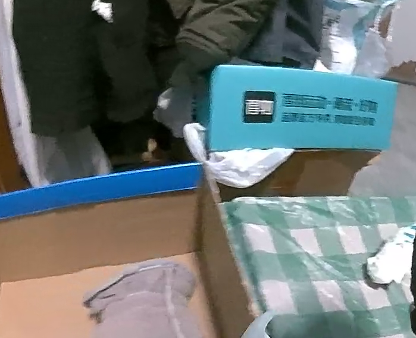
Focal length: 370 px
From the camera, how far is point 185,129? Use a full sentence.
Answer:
The scene depth at point 185,129 is 58.2 centimeters.
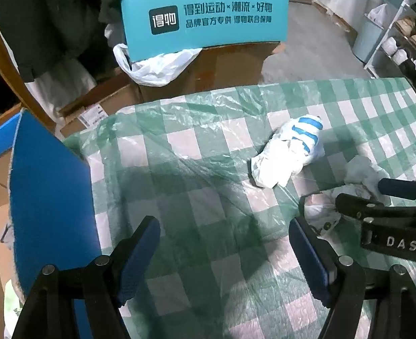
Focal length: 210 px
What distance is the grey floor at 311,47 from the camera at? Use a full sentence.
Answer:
From the viewpoint of this photo, the grey floor at 311,47 is 87.3 centimeters away.
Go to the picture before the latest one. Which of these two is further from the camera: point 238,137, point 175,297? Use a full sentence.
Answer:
Comparing point 175,297 and point 238,137, the more distant object is point 238,137.
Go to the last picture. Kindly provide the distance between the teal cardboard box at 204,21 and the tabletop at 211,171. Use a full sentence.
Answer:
The Euclidean distance from the teal cardboard box at 204,21 to the tabletop at 211,171 measures 29.6 centimeters.
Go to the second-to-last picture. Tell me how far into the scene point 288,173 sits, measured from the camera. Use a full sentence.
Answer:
Point 288,173 appears at a camera distance of 64.8 centimeters.
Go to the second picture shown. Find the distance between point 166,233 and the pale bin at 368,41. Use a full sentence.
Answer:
The direct distance between point 166,233 and the pale bin at 368,41 works out to 133.4 centimeters.
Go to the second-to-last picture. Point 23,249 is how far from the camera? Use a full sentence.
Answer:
The distance from the camera to point 23,249 comes out to 30.2 centimeters.
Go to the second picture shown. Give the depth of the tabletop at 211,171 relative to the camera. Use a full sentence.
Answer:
The distance from the camera to the tabletop at 211,171 is 20.5 centimeters.
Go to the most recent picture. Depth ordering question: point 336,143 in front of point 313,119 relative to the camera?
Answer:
No.
